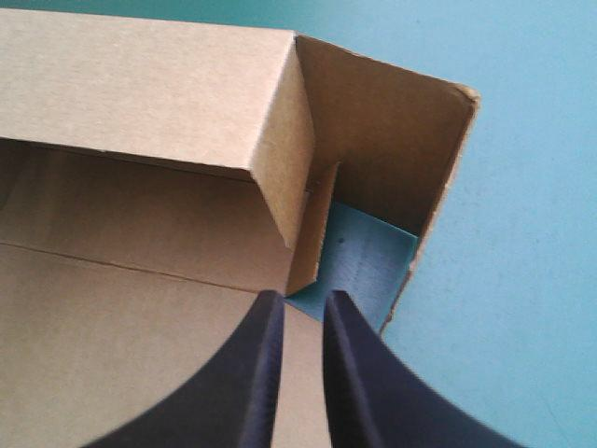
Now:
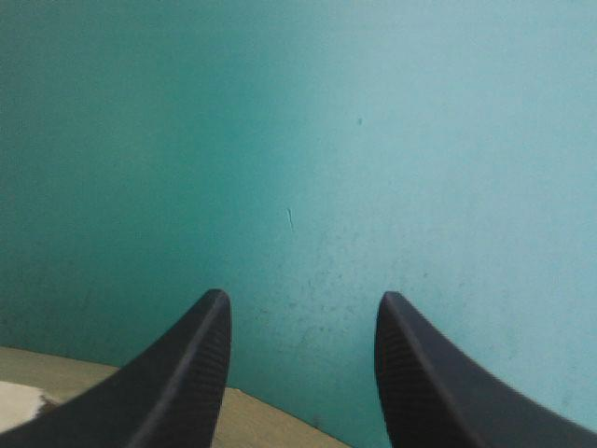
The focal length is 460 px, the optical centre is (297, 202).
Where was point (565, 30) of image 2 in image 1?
out of view
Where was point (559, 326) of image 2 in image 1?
[561, 156]
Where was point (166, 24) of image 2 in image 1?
out of view
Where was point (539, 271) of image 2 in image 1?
[548, 122]
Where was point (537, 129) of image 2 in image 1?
[549, 36]
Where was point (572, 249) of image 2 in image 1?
[571, 110]
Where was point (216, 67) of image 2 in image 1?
out of view
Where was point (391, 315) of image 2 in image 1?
on the gripper
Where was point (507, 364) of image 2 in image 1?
[524, 178]
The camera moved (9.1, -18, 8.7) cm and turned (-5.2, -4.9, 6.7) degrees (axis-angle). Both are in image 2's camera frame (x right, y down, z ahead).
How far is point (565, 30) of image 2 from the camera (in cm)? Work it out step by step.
In image 1: out of view, so can't triangulate
Estimated depth ~ 34.3 cm
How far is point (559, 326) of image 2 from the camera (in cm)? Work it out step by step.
In image 1: (561, 156)
Lens distortion: small
With the camera's turn undone = (561, 156) rotated by (5.2, 4.9, -6.7) degrees = (611, 74)
Disparity in y = 74 - 326 = -252 px
Pixels from centre = 74 - 202 = -128 px
Depth = (focal length * move down - pixels from centre * move ahead) / disparity = (460 * (-18) - (-128) * 8.7) / (-252) = (-8280 - (-1113.6)) / (-252) = -7166.4 / (-252) = 28.4 cm
